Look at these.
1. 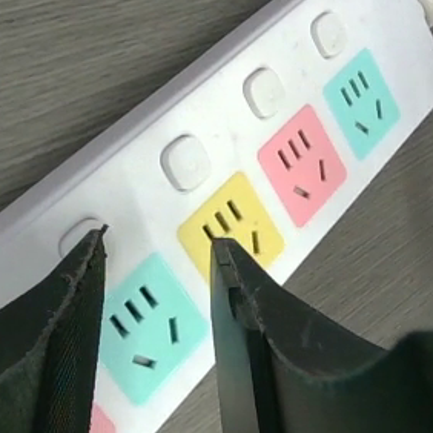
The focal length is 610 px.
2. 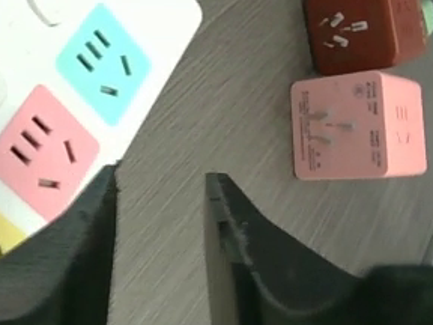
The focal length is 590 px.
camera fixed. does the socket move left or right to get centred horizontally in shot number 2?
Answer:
right
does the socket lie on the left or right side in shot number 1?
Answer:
right
